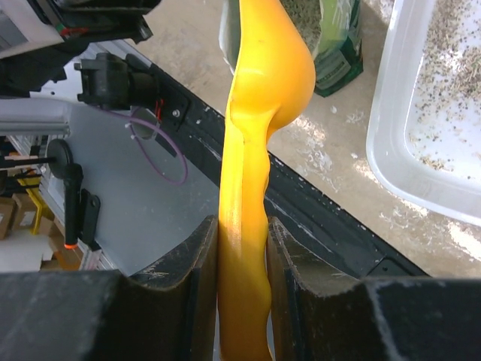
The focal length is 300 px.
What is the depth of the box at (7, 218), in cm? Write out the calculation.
Physical size ≈ 26.9 cm
Edges: (7, 198), (7, 232)
Size in pixels = 232 - 198 = 34 px
Depth = focal length * physical size / size in pixels = 300 * 26.9 / 34 = 237.4 cm
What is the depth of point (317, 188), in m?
0.45
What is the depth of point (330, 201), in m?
0.44
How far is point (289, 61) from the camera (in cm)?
14.6
